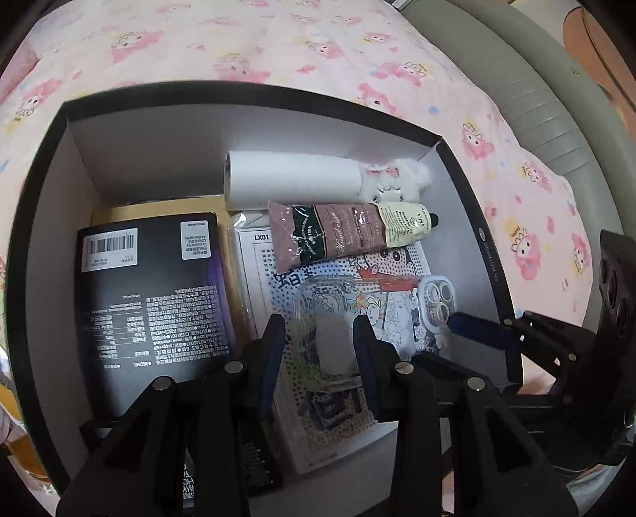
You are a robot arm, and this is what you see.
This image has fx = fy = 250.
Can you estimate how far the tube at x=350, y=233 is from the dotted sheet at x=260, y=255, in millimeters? 61 mm
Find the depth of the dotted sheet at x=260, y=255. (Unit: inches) 6.1 in
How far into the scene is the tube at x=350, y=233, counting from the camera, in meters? 0.162 m
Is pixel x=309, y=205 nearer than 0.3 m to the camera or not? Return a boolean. true
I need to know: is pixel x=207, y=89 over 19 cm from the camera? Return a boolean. false
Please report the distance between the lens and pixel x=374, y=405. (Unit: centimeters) 6.9 cm
